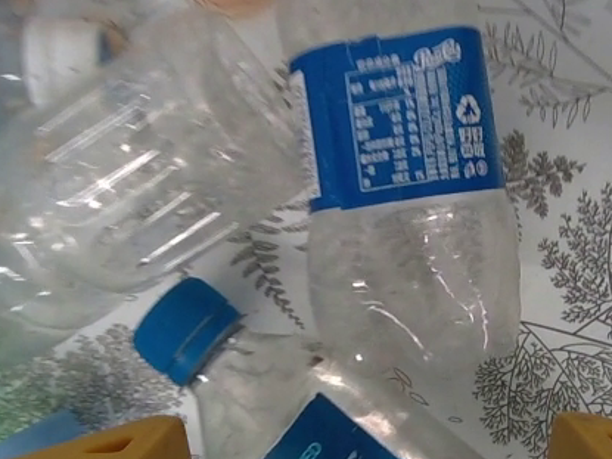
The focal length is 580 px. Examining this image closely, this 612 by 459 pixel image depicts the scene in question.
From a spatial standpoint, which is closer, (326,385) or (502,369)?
(326,385)

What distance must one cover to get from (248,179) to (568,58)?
112 mm

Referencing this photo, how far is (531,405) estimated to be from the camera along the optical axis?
0.197m

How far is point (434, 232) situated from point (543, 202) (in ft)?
0.226

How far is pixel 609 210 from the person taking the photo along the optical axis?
18.5 centimetres

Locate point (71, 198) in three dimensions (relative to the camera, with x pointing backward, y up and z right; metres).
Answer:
(-0.163, 0.008, -0.063)

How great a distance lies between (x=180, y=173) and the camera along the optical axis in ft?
0.531

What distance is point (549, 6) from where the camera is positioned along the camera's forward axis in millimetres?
183

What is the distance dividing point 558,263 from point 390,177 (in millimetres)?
86

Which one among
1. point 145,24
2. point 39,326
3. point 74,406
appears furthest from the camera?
point 74,406

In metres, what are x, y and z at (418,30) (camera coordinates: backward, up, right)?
(-0.141, 0.049, 0.028)

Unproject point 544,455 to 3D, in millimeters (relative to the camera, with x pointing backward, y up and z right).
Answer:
(-197, -80, 85)

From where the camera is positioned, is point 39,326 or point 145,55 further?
point 39,326

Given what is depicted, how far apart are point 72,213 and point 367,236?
0.081 metres

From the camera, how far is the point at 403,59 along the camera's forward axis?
0.141 meters

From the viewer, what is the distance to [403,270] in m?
0.143

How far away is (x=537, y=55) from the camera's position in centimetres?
18.5

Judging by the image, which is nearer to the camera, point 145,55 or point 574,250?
point 145,55

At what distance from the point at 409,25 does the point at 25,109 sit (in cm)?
12.3

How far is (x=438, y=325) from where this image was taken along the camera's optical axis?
0.143 metres

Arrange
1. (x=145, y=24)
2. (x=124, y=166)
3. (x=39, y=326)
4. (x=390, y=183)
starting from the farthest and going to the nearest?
(x=145, y=24)
(x=39, y=326)
(x=124, y=166)
(x=390, y=183)

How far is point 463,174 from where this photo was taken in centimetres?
13.9

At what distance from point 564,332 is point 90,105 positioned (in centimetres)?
16.4
